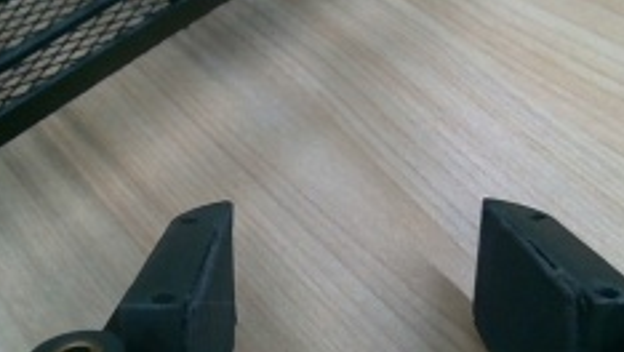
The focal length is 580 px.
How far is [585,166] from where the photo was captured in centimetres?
12.8

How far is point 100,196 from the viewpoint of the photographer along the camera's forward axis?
0.124 metres

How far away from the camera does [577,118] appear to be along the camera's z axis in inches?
5.33

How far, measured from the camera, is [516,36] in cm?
15.0

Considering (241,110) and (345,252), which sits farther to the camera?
(241,110)

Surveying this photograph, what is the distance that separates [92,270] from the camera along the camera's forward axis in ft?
0.376

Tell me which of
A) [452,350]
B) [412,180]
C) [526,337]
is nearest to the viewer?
[526,337]

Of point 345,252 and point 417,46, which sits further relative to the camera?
point 417,46

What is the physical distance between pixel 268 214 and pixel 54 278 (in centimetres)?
4.4

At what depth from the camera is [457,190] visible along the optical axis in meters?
0.125

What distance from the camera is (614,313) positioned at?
65mm

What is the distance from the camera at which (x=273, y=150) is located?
131mm

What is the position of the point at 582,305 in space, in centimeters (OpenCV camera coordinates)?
(3.1, 1.5, 6.7)

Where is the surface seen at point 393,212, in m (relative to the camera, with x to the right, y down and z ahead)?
(0.017, 0.008, 0.122)

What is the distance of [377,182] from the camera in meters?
0.126

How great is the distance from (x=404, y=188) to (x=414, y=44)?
4.4 centimetres

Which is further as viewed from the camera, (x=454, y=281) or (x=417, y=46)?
(x=417, y=46)

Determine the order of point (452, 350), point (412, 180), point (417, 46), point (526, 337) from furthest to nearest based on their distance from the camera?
1. point (417, 46)
2. point (412, 180)
3. point (452, 350)
4. point (526, 337)

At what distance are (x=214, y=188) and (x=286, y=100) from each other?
2.9 centimetres

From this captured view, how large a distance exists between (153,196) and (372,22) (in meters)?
0.072

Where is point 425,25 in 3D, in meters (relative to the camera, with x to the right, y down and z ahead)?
(0.029, -0.039, 0.153)

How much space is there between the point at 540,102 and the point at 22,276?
0.394 ft
